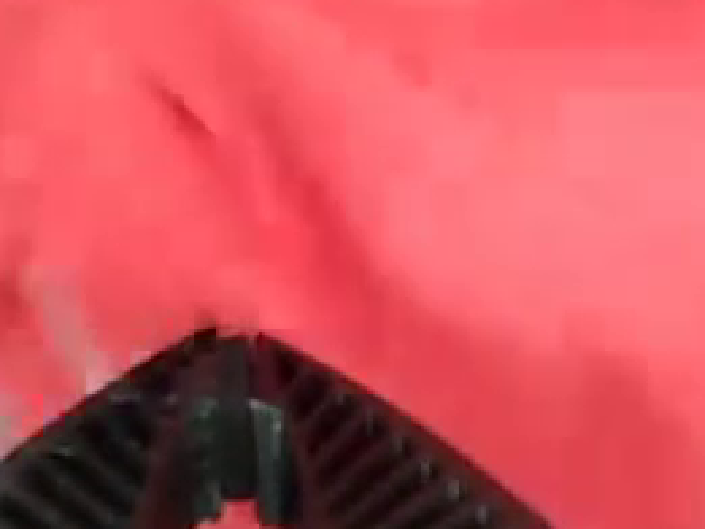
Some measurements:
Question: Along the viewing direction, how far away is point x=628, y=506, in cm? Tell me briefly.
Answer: I'd estimate 16.8 centimetres.

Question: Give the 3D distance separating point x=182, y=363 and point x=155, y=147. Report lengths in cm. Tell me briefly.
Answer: Best guess: 3.2 centimetres.

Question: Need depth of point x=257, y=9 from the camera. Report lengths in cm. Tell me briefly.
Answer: Around 14.3 centimetres.

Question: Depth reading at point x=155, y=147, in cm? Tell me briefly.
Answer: About 15.0 centimetres.

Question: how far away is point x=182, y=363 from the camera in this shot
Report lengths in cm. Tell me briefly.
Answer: 13.2 centimetres, roughly.

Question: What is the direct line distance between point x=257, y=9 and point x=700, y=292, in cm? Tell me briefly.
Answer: Around 6.7 centimetres.

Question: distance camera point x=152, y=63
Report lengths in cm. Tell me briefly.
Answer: The depth is 14.6 centimetres.

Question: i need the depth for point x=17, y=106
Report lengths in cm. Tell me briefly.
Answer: It's 14.7 centimetres away.

